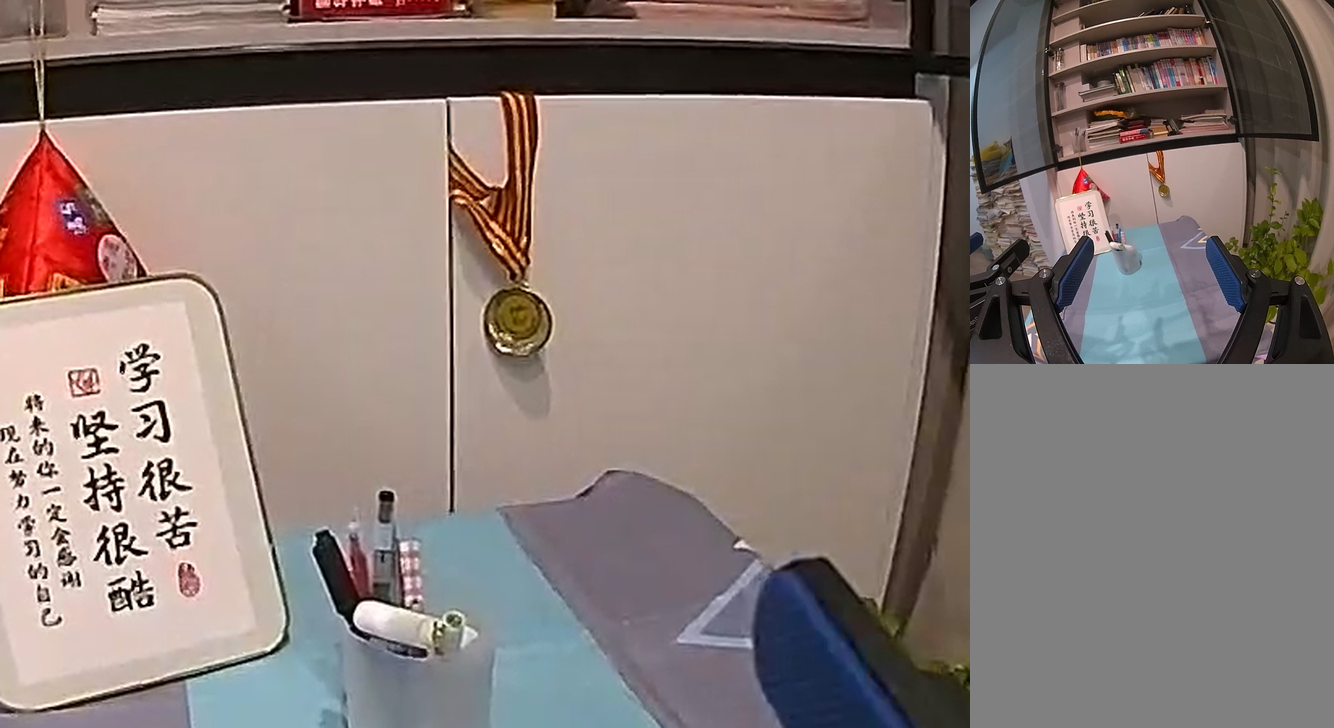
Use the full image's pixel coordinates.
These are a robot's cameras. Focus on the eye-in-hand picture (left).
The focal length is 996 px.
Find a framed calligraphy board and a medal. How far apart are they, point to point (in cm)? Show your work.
Framed calligraphy board: pixel (103, 516), depth: about 56.4 cm
Medal: pixel (515, 322), depth: about 88.4 cm
Gap in the image plane: about 31.1 cm
Depth gap = 88.4 - 56.4 = 32.0 cm
Distance = sqrt(gap in the image plane^2 + depth gap^2) = sqrt(31.1^2 + 32.0^2) = 44.6 cm
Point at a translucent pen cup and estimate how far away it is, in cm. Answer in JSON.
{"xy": [417, 714], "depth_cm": 44.4}
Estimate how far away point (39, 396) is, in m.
0.565
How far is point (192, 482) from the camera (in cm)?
59.0
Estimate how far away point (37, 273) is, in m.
0.736
